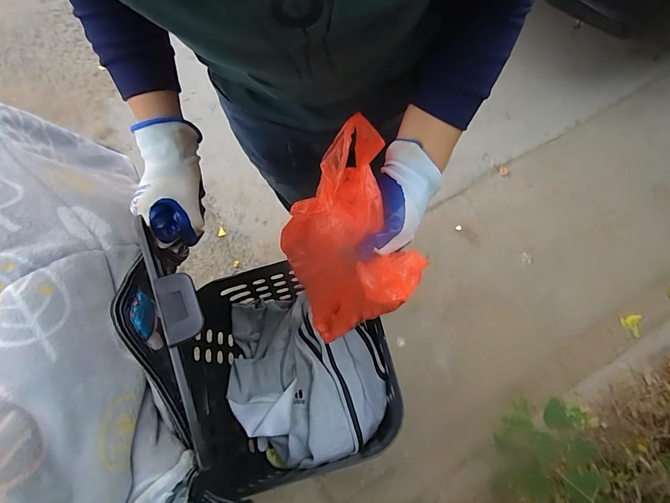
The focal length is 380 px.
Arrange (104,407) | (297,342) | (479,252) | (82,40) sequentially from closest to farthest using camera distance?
(104,407) < (297,342) < (479,252) < (82,40)

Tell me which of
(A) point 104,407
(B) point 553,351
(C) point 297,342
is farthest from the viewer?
(B) point 553,351

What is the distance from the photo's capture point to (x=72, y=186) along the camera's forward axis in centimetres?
52.4

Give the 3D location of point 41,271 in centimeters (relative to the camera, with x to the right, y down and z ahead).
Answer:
(-30.3, 2.0, 41.3)

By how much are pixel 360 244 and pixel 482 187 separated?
1267 mm

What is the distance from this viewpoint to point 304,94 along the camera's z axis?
0.375 meters

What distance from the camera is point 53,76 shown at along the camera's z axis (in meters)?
1.819

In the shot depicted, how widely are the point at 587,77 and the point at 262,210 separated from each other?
5.413 ft

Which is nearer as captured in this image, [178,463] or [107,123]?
[178,463]

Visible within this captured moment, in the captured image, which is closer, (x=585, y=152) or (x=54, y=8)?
(x=585, y=152)

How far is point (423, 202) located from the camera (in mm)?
420

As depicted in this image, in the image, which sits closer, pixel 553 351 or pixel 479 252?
pixel 553 351

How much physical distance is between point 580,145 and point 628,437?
3.649 ft

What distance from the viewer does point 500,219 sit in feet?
4.777

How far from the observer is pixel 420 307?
136.9cm

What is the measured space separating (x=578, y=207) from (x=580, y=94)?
637 mm

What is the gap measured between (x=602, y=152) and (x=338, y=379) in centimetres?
156.0

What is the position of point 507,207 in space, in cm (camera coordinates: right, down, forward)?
(67.9, -17.3, 147.6)

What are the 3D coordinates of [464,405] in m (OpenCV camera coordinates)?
(0.415, 0.490, 1.235)

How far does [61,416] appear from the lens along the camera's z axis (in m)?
0.367

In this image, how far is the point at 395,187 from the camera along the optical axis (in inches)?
16.92

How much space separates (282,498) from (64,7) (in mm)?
2473

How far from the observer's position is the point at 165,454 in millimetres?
406
